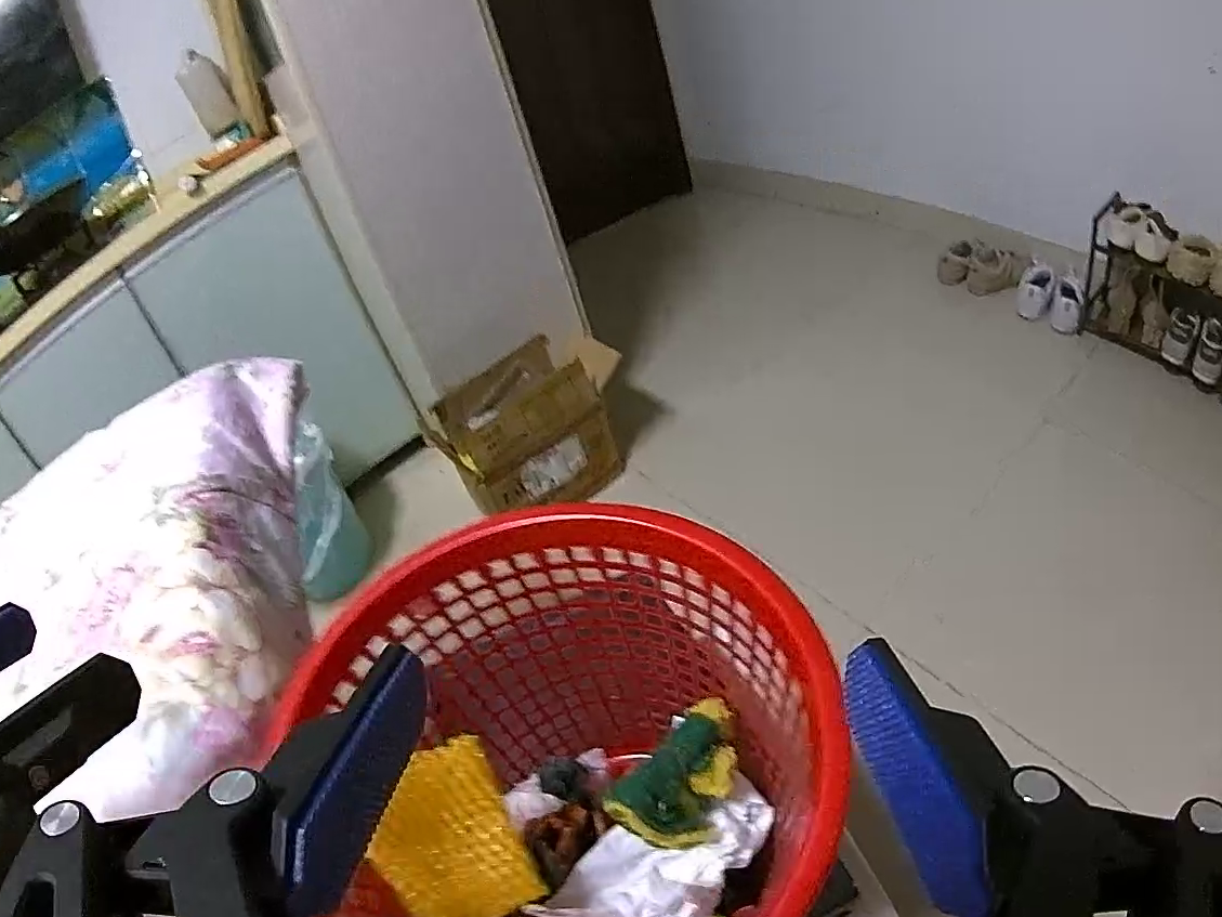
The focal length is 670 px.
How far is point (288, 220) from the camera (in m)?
1.04
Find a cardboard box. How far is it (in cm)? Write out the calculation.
Location: (524, 434)
Edge pixels: (464, 480), (604, 389)
Size in pixels = √((604 - 464)² + (480 - 389)²) = 167 px
Physical size ≈ 28.6 cm
Depth = focal length · physical size / size in pixels = 670 · 28.6 / 167 = 114.7 cm
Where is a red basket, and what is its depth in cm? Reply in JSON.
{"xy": [566, 630], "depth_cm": 29.4}
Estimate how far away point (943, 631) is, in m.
0.88
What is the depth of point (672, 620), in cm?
27.3
